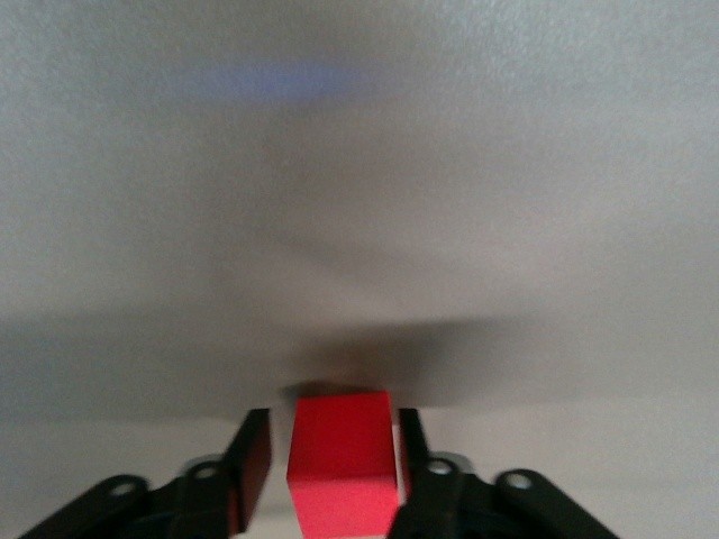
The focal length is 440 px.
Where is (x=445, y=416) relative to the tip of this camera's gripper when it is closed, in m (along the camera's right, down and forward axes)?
(0.043, -0.004, 0.004)

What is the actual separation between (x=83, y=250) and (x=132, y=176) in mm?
31

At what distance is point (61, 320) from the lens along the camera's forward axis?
0.143 meters

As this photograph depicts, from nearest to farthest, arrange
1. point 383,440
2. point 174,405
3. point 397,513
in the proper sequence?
point 397,513 < point 383,440 < point 174,405

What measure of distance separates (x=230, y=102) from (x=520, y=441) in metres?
0.162

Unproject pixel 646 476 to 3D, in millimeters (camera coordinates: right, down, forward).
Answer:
(123, 89, 187)

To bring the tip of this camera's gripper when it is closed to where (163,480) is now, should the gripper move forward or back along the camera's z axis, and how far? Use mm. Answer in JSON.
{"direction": "forward", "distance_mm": 20}

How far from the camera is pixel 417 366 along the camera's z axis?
6.12 inches

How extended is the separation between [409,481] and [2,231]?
13.9cm

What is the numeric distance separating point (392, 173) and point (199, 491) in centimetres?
9.6

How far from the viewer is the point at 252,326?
146mm

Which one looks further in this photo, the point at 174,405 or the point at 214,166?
the point at 174,405

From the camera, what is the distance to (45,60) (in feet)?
0.345

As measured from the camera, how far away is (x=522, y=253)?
0.439 feet

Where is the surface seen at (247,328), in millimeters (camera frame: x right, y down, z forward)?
(-38, 19, 146)

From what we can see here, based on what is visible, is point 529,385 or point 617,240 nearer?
point 617,240

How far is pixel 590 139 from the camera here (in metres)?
0.117

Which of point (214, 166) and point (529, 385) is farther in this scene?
point (529, 385)

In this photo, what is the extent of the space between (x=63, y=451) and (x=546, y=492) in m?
0.181

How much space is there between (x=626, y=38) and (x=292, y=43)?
8.1 cm

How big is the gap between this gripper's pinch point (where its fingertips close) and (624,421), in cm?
11.4

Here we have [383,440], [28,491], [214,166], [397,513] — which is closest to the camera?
[397,513]

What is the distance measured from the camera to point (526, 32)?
10.4cm

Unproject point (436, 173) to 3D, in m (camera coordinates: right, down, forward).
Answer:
(0.021, -0.027, 0.121)

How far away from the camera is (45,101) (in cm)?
11.0

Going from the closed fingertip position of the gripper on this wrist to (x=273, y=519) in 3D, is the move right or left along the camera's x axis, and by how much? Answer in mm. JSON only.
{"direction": "left", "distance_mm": 30}

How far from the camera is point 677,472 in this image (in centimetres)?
18.5
